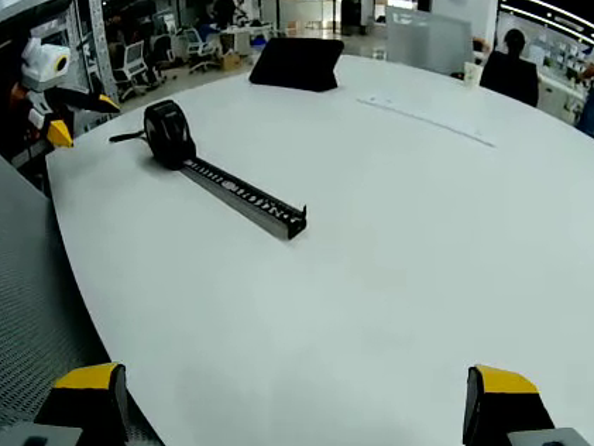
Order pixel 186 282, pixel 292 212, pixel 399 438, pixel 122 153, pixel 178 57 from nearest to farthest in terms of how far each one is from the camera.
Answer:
pixel 399 438 < pixel 186 282 < pixel 292 212 < pixel 122 153 < pixel 178 57

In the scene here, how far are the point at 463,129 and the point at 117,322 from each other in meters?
0.52

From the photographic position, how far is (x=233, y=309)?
0.20 meters

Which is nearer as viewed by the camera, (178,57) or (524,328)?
(524,328)

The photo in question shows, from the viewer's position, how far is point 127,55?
9.886 ft

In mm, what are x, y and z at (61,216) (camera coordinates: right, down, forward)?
(-302, -7, 297)

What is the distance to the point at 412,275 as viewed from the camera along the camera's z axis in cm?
21.5

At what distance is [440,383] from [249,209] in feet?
0.72

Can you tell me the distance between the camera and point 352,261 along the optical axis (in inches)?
8.99

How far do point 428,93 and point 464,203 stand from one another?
40.3 cm

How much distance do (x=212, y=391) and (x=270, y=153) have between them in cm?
28.0

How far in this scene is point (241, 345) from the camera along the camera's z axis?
0.18m

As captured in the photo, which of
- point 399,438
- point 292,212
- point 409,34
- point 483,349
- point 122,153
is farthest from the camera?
point 409,34

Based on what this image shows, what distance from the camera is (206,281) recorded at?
0.22 metres

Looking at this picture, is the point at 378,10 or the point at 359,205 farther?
the point at 378,10

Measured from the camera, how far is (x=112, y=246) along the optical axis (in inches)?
9.89

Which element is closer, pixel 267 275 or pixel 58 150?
pixel 267 275

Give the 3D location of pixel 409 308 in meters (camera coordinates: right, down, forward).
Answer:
(0.079, 0.060, 0.193)

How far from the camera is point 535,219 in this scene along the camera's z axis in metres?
0.26

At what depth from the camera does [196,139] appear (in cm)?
41.1

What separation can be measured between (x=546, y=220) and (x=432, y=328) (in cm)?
21.6

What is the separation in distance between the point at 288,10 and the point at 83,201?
5830mm

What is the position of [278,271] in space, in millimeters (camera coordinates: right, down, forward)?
(-14, 37, 224)
